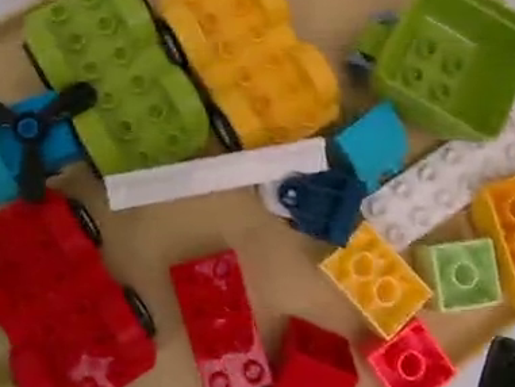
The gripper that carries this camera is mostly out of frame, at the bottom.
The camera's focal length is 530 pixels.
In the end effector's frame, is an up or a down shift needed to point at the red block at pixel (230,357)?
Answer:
In the gripper frame, the vertical direction toward the red block at pixel (230,357) is down.
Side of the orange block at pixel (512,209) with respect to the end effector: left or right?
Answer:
Should be right.
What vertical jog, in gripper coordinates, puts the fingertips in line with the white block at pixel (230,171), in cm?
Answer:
The gripper's vertical error to the white block at pixel (230,171), expressed in its own frame, is 2.5 centimeters down.
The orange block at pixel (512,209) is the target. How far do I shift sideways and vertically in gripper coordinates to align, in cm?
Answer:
Move the gripper 14.6 centimeters right and 5.8 centimeters down.
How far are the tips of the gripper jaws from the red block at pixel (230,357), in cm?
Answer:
I estimate 15.2 centimeters.
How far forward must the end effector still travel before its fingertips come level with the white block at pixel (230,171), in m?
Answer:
Close to 0.137 meters.
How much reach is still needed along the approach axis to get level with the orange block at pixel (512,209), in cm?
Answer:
It's 16.2 centimeters.
